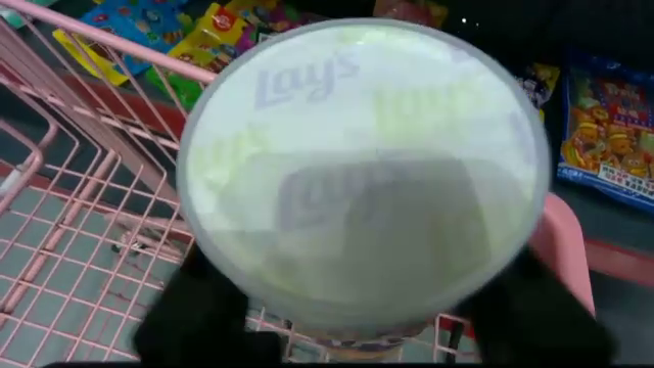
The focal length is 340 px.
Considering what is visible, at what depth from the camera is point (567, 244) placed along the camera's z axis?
146 mm

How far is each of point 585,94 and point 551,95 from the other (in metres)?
0.040

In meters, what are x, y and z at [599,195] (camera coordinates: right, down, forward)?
(0.344, 0.005, 0.415)

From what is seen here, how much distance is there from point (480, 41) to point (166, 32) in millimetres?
475

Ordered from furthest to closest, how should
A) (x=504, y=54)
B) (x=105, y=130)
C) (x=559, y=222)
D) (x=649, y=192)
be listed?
(x=504, y=54), (x=649, y=192), (x=105, y=130), (x=559, y=222)

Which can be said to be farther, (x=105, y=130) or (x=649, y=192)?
(x=649, y=192)

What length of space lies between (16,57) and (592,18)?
65.3 centimetres

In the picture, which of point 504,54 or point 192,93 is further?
point 504,54

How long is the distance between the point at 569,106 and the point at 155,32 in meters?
0.574

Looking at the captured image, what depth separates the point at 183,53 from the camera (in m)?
0.438

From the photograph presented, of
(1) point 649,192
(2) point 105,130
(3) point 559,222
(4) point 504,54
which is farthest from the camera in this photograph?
(4) point 504,54

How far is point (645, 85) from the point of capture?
478mm

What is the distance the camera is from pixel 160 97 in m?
0.420

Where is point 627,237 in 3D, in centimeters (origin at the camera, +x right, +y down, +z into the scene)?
(36.4, 5.5, 39.7)

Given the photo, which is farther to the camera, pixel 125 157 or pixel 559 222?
pixel 125 157

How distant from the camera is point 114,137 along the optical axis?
1.046ft

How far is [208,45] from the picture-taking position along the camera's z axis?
457 mm

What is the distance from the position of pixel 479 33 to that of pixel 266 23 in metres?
0.331

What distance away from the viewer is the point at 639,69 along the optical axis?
497mm

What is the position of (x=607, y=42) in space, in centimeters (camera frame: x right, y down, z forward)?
(40.8, -21.8, 47.6)

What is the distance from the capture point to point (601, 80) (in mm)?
470

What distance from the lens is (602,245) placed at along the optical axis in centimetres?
39.5

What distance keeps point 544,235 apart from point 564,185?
332mm
